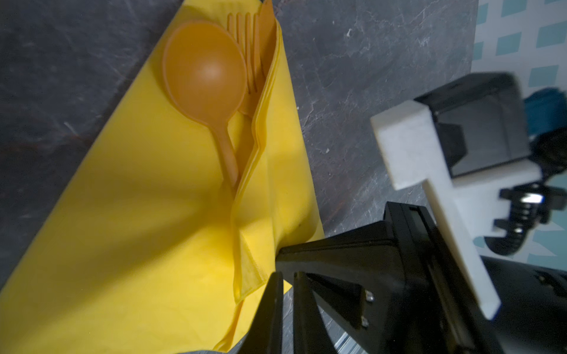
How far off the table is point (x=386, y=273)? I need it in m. It's 0.079 m up.
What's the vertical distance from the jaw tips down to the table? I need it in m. I'd estimate 0.053 m.
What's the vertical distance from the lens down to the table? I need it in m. It's 0.120 m up.
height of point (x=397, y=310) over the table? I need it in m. Its height is 0.084 m.
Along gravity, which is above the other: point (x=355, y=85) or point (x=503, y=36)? Point (x=503, y=36) is higher.
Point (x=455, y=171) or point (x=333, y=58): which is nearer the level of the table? It's point (x=333, y=58).
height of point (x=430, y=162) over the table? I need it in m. It's 0.092 m up.
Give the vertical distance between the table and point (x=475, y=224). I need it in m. Its height is 0.104 m.
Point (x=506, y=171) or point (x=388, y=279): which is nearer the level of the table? It's point (x=388, y=279).
